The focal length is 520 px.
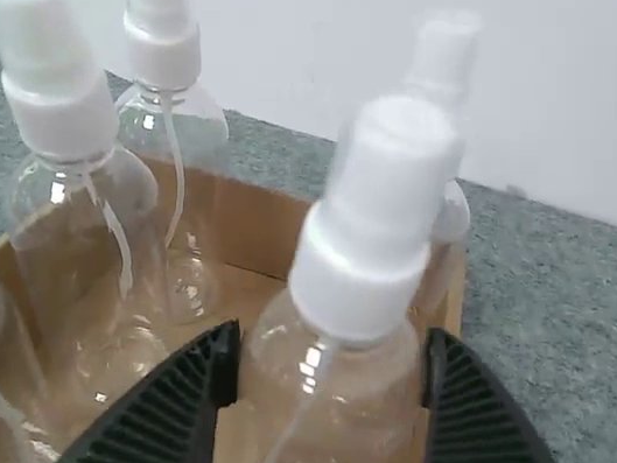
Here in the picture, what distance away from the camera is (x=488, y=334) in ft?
0.956

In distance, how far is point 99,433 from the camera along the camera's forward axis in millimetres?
89

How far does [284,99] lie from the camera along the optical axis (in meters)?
0.425

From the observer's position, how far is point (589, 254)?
34.8cm

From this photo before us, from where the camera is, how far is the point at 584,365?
0.284 m

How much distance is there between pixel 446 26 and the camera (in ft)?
1.113

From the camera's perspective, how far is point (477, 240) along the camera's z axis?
349mm

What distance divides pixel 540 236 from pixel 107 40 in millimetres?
369

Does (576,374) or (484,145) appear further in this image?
(484,145)

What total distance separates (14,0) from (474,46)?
290mm

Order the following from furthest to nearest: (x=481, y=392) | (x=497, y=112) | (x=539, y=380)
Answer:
(x=497, y=112), (x=539, y=380), (x=481, y=392)

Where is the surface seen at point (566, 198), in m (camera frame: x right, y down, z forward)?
(0.190, -0.024, 0.391)

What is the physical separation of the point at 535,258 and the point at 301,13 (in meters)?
0.232

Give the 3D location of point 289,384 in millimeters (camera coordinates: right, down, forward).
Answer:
(-4, 32, 108)

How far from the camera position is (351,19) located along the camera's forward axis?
36.3 centimetres

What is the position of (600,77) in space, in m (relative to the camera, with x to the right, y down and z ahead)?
(0.181, -0.096, 0.329)

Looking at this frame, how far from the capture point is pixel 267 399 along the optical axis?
4.44 inches

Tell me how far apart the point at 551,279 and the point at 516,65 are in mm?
139

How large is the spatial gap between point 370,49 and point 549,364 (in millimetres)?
235

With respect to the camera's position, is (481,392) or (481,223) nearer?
(481,392)

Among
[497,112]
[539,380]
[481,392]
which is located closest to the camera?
[481,392]

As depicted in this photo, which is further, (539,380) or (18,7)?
(539,380)

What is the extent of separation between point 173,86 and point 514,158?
27.6 cm
